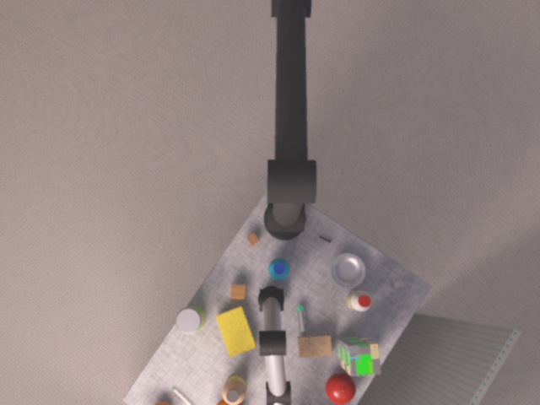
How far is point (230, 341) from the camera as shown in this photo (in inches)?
60.22

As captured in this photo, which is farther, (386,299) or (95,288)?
(95,288)

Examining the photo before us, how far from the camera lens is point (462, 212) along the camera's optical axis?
2.544m

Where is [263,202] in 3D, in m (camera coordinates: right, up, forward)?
(-0.017, -0.001, 1.624)

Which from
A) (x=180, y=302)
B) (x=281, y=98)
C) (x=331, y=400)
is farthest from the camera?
(x=180, y=302)

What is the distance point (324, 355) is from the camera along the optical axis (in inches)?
60.16

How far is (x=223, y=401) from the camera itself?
1.495m

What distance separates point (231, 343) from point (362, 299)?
36.0 cm

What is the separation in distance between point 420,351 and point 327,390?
0.692 metres

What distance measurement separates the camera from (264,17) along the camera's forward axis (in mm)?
2672

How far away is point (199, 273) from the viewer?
98.45 inches

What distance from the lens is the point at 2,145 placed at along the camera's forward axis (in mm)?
2580

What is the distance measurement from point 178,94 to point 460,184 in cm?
129.7

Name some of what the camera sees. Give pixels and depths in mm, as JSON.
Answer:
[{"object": "sponge", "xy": [235, 331], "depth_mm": 1533}]

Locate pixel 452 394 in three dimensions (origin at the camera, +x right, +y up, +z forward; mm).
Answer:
(489, -513, 1577)

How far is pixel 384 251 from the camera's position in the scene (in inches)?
99.12

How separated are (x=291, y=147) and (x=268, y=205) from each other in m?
0.337

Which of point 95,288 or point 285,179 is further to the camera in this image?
point 95,288
